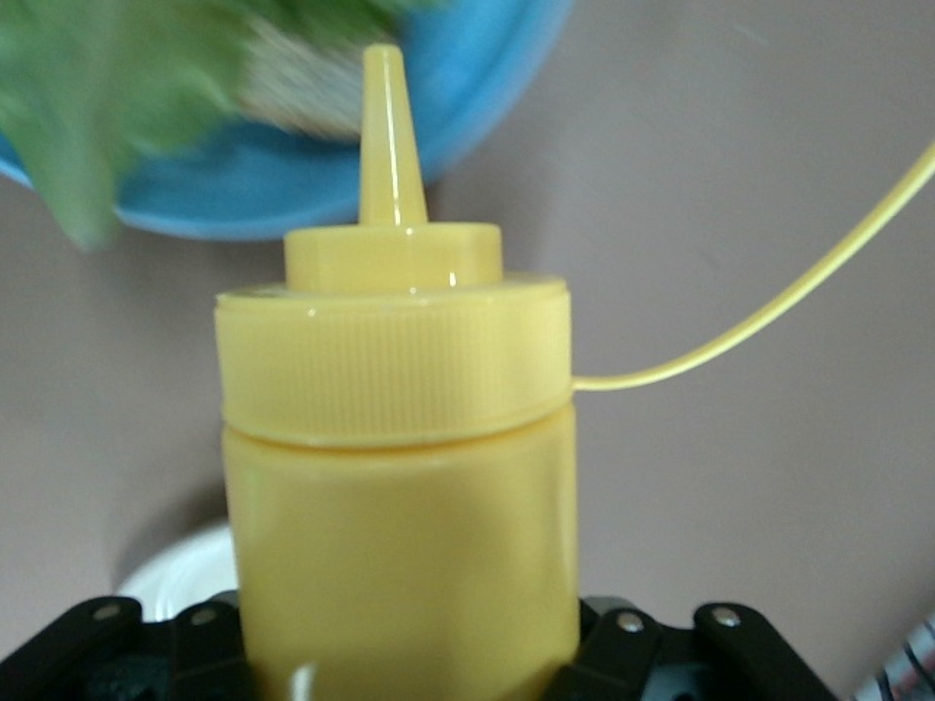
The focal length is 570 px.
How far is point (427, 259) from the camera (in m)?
0.08
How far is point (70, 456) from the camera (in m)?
0.23
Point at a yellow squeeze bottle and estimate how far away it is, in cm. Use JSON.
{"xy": [398, 378], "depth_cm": 7.3}
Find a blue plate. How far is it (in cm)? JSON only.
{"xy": [257, 181], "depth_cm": 17.8}
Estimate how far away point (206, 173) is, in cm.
17.6
